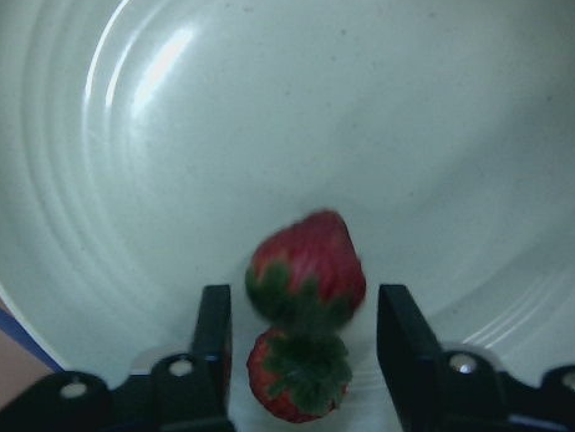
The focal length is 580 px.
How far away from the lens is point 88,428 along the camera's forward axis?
0.100 m

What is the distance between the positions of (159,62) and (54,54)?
30 mm

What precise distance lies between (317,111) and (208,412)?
91 millimetres

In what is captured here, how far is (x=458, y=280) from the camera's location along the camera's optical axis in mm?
174

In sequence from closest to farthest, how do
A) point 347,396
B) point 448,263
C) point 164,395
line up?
point 164,395 < point 448,263 < point 347,396

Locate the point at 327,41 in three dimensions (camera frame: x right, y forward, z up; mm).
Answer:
(10, 149, 45)

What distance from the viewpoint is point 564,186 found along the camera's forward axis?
0.154m

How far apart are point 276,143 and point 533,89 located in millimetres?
68

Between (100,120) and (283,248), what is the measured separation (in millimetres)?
66

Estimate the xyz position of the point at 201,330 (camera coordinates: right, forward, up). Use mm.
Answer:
(-19, 129, -25)

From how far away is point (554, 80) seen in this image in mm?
142

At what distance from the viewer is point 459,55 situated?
145 mm

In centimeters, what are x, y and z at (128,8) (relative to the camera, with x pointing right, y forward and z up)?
(-4.3, 15.1, 5.6)

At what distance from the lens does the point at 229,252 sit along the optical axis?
183mm

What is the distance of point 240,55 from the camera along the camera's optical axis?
154mm

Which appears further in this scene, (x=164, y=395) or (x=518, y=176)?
(x=518, y=176)

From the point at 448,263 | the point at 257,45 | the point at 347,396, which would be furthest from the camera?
the point at 347,396

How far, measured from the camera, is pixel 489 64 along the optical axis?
0.474 ft

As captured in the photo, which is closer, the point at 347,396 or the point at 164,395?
the point at 164,395

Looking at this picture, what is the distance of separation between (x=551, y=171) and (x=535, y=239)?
0.067 ft

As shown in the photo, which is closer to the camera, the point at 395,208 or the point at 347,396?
the point at 395,208

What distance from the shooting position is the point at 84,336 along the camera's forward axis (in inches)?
7.57

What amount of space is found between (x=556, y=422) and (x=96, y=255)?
13.9cm
